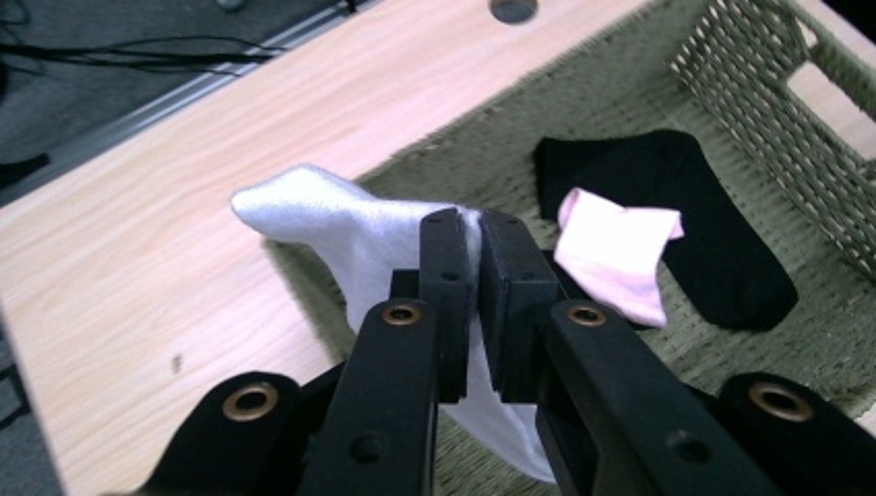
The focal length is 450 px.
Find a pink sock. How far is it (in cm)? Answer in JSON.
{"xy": [618, 251], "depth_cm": 35.6}
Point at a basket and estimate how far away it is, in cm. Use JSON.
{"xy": [786, 125], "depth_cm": 34.8}
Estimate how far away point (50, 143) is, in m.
1.18
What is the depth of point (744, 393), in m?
0.06
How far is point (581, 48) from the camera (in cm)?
30.3
